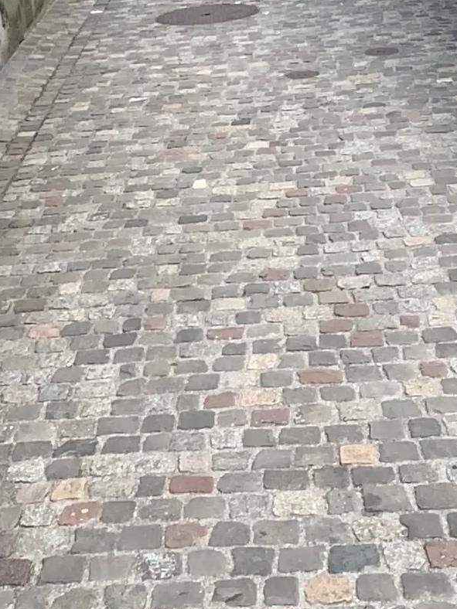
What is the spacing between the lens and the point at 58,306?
3866 millimetres

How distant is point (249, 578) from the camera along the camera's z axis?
2.52 m

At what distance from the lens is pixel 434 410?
3.08 m

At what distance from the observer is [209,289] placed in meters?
3.88

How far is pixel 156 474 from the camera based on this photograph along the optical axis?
2.91 m

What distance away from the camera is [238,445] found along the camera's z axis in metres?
3.00
